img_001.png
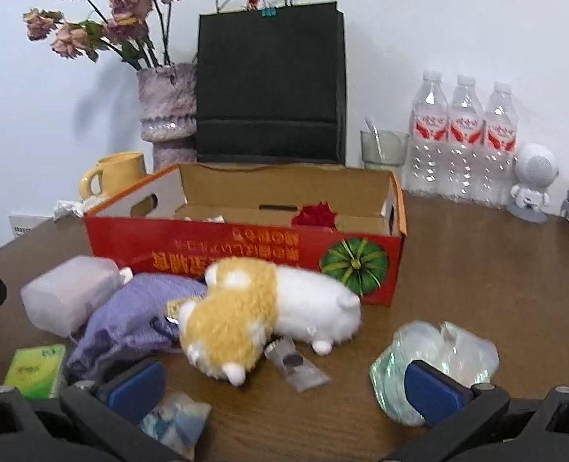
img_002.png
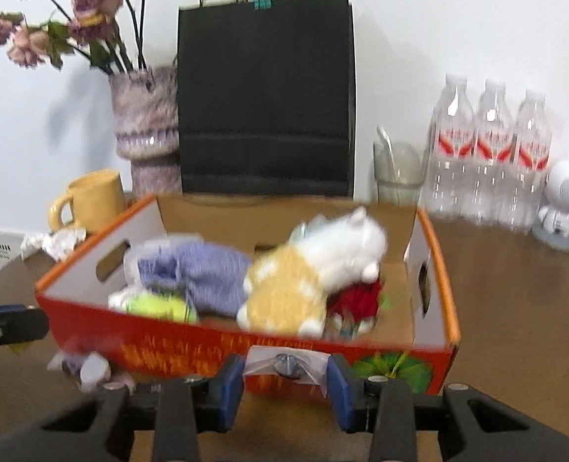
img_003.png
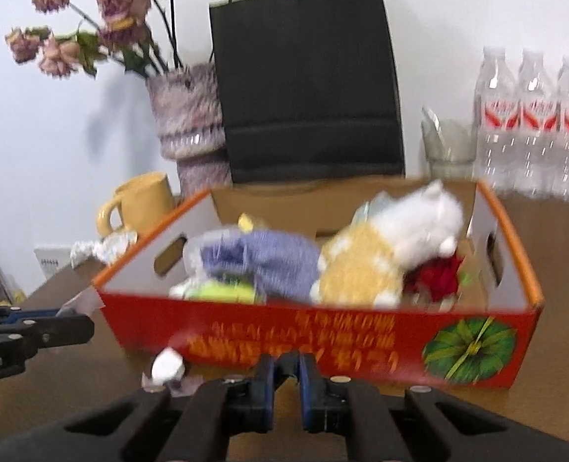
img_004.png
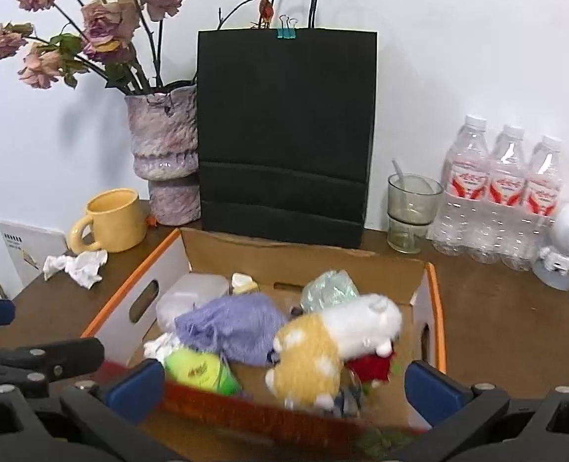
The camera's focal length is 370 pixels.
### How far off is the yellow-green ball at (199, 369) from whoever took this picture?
It's 12.7 in away.

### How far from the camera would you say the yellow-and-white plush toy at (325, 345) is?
I'd estimate 12.0 in.

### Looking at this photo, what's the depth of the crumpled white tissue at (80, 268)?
Maybe 19.9 in.

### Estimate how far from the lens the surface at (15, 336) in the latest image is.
15.5 in.

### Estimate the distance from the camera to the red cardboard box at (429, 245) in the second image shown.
It's roughly 12.6 in from the lens.

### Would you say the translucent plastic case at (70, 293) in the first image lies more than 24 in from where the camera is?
No.

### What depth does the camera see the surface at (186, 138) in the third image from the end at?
Roughly 20.8 in from the viewpoint.

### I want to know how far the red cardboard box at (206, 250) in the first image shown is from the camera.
It's 13.2 in away.

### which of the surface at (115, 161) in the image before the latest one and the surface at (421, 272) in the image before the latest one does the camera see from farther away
The surface at (115, 161) in the image before the latest one is more distant.

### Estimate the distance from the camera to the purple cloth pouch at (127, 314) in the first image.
It's 10.6 in away.

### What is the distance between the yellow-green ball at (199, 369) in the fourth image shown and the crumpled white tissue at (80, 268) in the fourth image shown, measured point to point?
It comes to 12.1 in.

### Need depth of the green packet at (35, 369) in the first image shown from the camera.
Looks like 8.4 in.

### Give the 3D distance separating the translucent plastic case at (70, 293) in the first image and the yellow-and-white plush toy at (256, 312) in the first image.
It's about 6.6 in.

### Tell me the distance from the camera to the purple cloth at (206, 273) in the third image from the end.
12.5 in.

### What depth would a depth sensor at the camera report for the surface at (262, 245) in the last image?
That's 18.2 in.

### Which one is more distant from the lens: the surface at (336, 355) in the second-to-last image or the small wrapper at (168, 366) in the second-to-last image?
The small wrapper at (168, 366) in the second-to-last image is the farther one.

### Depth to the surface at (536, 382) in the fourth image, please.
It's 13.0 in away.

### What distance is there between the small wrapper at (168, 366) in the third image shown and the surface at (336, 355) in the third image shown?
My estimate is 5.1 in.

